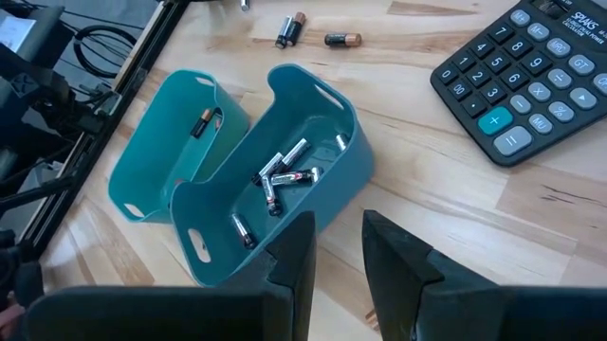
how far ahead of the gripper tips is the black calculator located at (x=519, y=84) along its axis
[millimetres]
About 149 mm.

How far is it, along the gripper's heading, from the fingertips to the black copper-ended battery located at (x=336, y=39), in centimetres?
About 32.0 cm.

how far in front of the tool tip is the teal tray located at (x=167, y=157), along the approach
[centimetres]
About 35.8 cm.

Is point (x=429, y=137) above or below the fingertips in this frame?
Above.

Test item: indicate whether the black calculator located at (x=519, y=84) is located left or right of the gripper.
Right.

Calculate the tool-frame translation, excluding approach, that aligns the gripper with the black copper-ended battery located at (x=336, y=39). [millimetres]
Right by 25 mm / up by 78 mm.

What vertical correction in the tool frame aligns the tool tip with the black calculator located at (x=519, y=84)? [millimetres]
Up by 38 mm.

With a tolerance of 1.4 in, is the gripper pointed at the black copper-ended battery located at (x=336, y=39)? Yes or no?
No.

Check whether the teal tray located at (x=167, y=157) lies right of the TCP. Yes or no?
No.

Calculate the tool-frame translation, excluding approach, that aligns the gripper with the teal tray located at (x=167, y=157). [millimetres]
Left by 227 mm / down by 88 mm.

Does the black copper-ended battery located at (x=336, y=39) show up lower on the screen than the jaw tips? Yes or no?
No.

